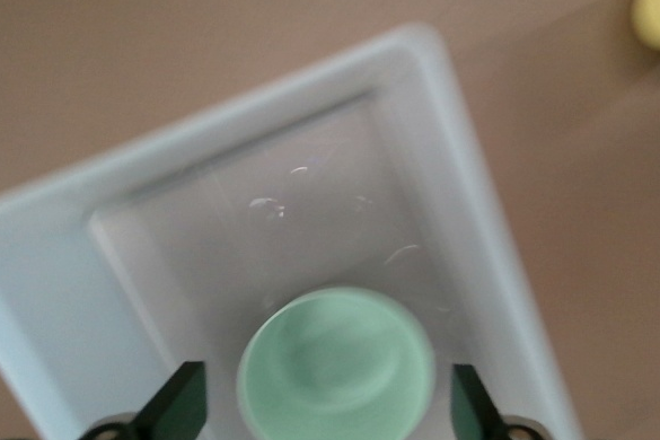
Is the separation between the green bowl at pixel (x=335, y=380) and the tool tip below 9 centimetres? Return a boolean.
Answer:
false
